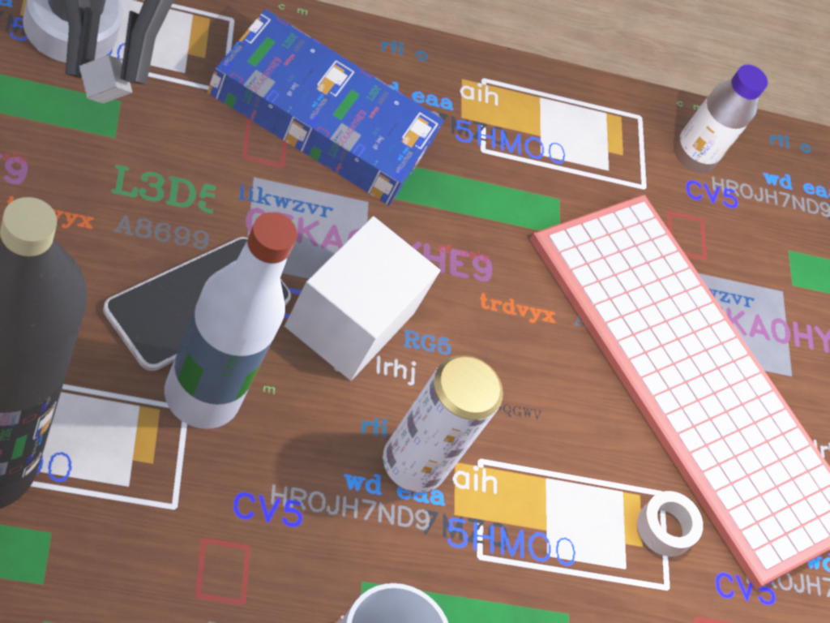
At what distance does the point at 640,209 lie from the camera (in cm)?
149.8

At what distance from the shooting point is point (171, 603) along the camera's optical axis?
1.184 m

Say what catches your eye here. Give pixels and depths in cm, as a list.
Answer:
- box (325, 106): 141.8 cm
- cube (104, 79): 95.9 cm

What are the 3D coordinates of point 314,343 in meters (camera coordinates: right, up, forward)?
(-0.080, -0.026, 1.323)

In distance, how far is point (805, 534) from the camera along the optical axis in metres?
1.369

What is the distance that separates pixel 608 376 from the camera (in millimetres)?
1411

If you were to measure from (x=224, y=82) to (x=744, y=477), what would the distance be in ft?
1.808

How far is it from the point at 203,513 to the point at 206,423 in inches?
2.82

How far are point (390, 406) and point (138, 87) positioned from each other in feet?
1.161

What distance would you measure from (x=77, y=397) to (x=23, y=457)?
128 mm

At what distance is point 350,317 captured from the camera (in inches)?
50.14

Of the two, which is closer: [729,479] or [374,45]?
[729,479]

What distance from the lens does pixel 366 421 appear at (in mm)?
1313

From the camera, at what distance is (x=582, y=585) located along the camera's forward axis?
51.10 inches

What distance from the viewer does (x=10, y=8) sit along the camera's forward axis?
1.412 m

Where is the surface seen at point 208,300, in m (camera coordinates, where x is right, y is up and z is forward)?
(-0.143, 0.008, 1.151)

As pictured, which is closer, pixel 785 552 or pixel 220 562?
pixel 220 562

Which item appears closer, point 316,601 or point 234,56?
point 316,601
